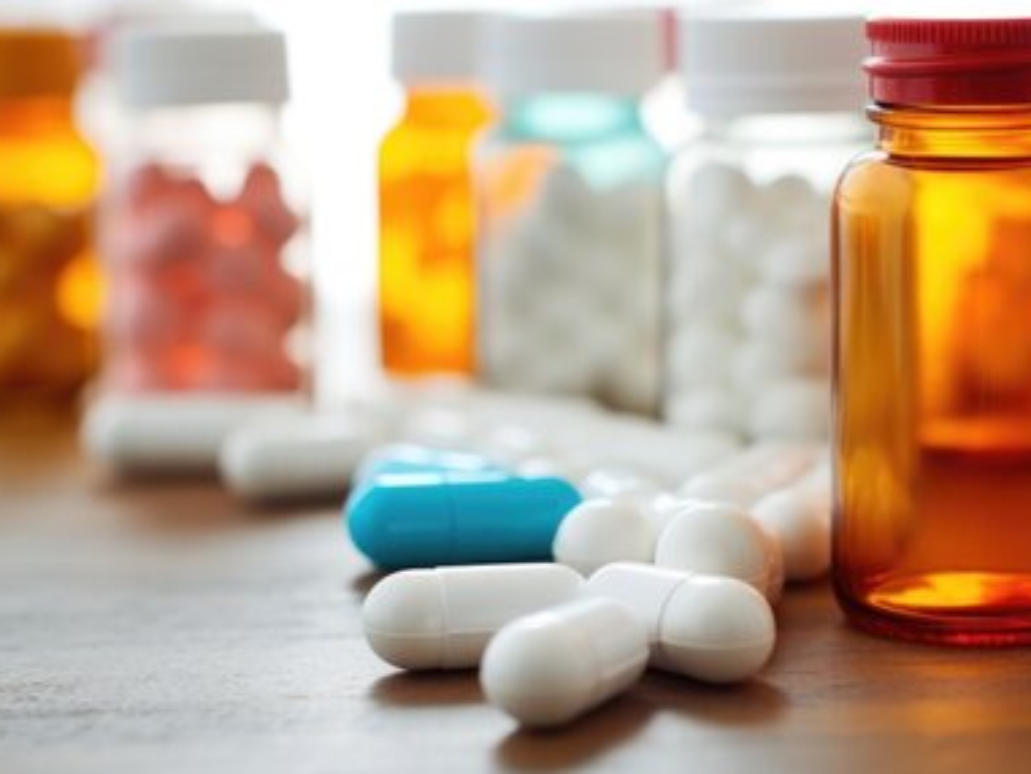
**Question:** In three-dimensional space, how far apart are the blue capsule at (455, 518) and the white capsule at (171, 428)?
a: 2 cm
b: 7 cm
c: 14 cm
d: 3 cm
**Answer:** b

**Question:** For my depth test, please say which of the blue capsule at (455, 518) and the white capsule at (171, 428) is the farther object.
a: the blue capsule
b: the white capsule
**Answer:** b

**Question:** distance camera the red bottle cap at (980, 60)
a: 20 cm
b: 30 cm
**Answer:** b

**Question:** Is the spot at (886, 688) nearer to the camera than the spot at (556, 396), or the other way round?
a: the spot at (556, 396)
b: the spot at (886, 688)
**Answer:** b

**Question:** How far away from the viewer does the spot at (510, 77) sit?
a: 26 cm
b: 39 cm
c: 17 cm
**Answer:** b

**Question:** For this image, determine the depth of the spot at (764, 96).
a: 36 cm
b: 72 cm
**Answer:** a

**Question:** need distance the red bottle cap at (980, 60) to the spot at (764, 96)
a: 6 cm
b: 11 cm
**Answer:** a

